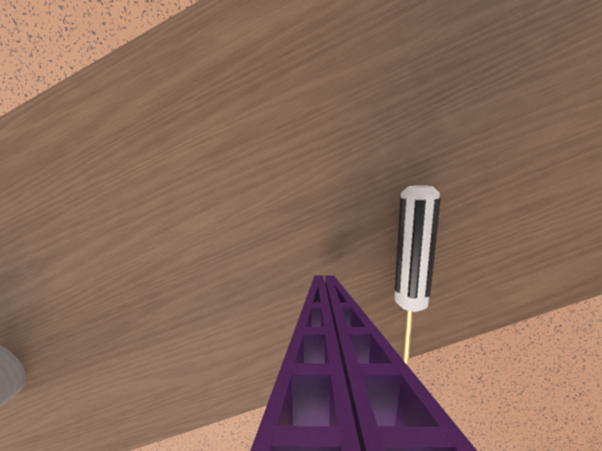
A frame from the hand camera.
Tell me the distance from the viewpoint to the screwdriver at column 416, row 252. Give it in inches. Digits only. 4.3
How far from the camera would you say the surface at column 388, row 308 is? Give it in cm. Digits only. 13.5
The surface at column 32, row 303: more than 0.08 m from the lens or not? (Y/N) Y
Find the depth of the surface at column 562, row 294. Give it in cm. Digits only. 13.1
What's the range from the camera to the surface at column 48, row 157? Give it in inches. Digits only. 4.6
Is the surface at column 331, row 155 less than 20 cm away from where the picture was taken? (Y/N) Y
